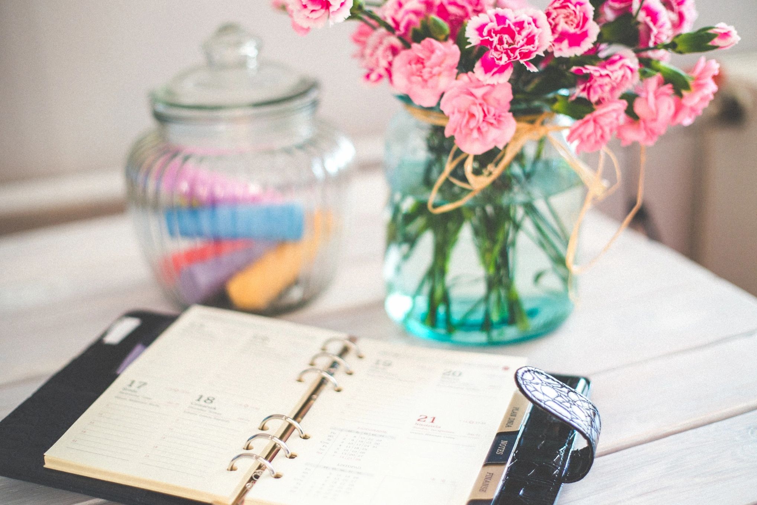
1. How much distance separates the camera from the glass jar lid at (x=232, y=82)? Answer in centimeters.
approximately 75.6 centimeters
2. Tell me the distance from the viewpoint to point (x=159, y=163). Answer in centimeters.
approximately 75.9 centimeters
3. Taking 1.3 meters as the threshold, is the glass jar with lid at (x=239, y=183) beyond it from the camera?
no
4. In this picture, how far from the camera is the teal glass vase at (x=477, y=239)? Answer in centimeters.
approximately 68.9 centimeters
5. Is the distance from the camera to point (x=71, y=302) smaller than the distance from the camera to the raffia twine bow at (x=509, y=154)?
no
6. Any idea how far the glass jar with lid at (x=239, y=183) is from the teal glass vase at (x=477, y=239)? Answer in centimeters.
approximately 18.1 centimeters
